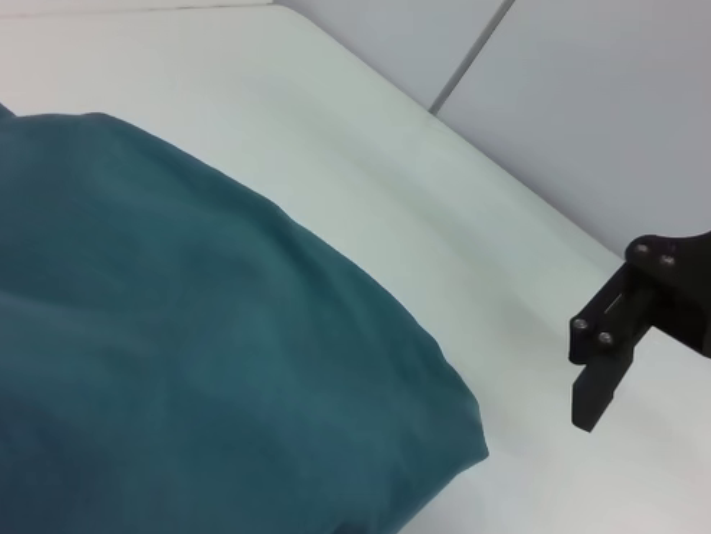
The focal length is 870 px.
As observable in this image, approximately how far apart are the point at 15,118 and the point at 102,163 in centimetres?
6.9

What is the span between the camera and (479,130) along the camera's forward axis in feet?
2.626

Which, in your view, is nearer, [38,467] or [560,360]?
[38,467]

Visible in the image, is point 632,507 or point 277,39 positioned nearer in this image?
point 632,507

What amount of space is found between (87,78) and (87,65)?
16mm

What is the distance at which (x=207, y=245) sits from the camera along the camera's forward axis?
1.115 ft

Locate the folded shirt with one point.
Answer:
(133, 380)

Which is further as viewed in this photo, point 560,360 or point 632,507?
point 560,360

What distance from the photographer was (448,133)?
794 millimetres

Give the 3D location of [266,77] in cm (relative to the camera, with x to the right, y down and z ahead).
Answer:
(-6.6, -14.3, 65.7)

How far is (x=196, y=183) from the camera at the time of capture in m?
0.375

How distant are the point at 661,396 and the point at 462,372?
189 mm

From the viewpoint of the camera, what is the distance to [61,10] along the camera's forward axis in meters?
0.547

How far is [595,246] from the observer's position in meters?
0.769

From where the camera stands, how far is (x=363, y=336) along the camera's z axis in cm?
35.4

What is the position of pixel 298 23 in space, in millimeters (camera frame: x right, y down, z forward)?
(-52, -221, 797)

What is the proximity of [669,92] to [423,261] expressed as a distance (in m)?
0.301

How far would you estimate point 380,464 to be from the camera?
0.945 ft
